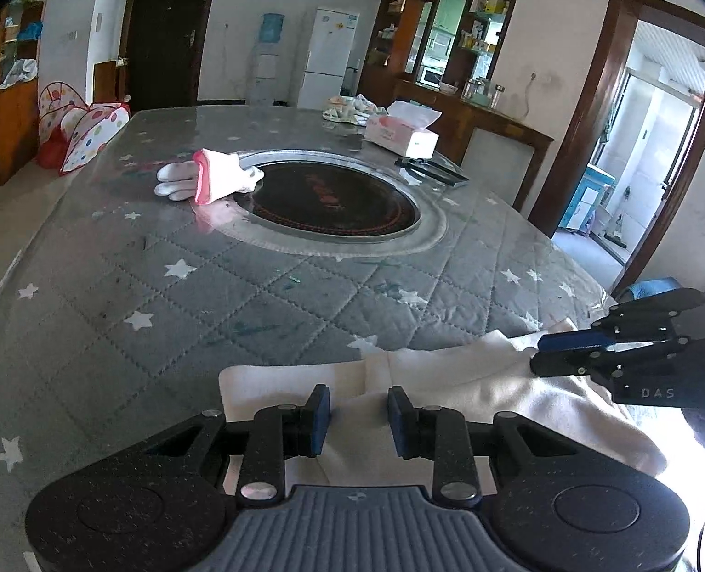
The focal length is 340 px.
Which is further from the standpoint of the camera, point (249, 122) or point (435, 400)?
point (249, 122)

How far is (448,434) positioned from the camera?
0.268 feet

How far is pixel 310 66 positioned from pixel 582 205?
10.327ft

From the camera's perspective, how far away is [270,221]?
0.326 metres

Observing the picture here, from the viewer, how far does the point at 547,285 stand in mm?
349

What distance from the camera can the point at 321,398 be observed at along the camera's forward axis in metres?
0.120

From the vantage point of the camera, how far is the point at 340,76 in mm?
3441

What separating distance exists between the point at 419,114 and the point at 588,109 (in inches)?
69.83

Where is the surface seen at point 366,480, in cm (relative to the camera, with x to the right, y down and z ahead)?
(0.6, 8.3, 12.9)

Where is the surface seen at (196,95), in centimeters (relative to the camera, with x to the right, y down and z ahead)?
(-190.0, -237.4, 340.2)

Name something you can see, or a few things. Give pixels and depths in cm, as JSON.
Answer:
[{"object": "dark round hotplate", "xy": [329, 202], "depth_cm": 39.2}, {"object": "tissue box", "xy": [403, 133], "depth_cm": 58.8}, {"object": "pink-cuffed white glove", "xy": [210, 181], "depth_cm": 31.2}, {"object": "white garment", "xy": [472, 392], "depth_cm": 17.8}, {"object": "quilted grey table", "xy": [265, 310], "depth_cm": 22.6}, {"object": "flat dark tray", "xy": [430, 170], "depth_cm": 58.7}]

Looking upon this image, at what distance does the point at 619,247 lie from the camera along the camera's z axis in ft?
9.861

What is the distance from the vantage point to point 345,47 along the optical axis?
3.216 metres

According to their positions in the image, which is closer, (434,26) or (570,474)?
(570,474)

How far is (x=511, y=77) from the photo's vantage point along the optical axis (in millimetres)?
1965

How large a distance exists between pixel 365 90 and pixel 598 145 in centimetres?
280.3

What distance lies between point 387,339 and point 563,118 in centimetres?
226.8

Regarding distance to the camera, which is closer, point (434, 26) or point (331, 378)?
point (331, 378)
